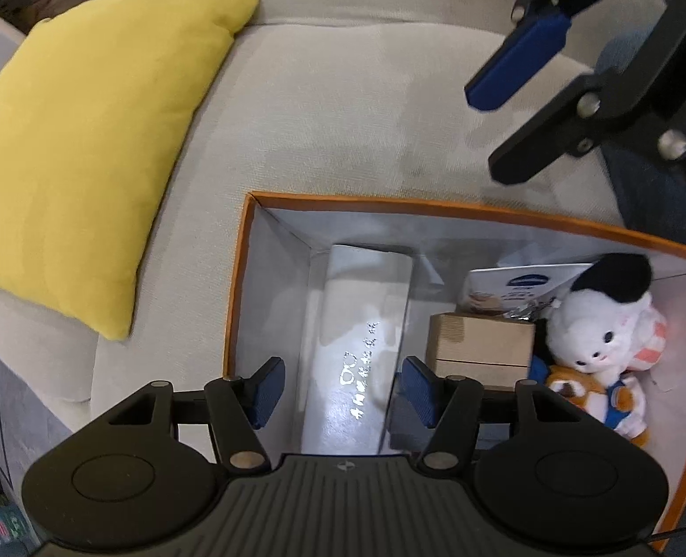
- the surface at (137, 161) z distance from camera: 10.7 inches
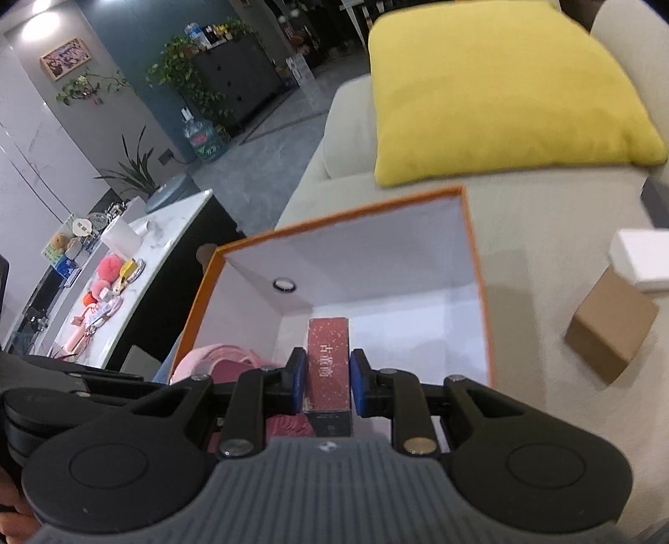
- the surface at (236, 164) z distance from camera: 85.1 inches
